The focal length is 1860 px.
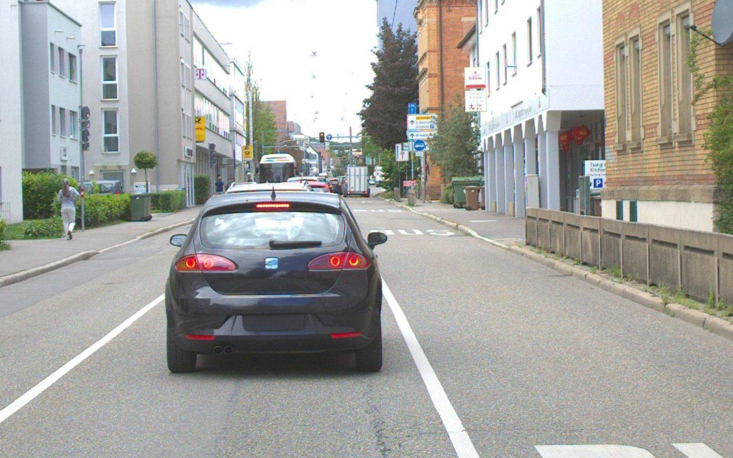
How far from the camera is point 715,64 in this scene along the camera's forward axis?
2882cm

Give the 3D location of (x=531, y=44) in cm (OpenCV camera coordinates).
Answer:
(532, -590, 5994)

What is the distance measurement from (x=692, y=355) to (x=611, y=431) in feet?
15.9

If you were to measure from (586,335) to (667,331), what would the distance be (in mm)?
1160

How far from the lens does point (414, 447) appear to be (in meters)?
11.0

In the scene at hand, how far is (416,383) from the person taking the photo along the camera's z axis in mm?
14236

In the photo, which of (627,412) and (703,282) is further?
(703,282)

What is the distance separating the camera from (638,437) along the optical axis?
1131 centimetres

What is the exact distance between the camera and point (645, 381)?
14.4 metres

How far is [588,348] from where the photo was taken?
1688 cm

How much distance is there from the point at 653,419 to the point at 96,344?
7447 millimetres

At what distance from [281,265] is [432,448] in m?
3.38

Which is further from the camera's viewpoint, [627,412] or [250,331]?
[250,331]

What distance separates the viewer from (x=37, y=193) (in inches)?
2880

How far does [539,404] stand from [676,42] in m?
20.4

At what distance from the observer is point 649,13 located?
116 ft

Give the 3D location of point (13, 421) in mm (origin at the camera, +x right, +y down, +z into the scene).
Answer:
(-2345, 1271, 12350)

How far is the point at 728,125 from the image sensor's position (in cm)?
2730

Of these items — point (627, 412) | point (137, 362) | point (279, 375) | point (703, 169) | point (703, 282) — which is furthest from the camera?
point (703, 169)

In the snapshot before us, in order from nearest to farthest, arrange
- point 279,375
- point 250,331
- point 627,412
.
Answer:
point 627,412 < point 250,331 < point 279,375

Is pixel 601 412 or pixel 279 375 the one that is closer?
pixel 601 412

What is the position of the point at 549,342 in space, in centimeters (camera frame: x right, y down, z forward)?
(171, 106, 1749)

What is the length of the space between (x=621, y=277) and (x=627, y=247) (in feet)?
3.10
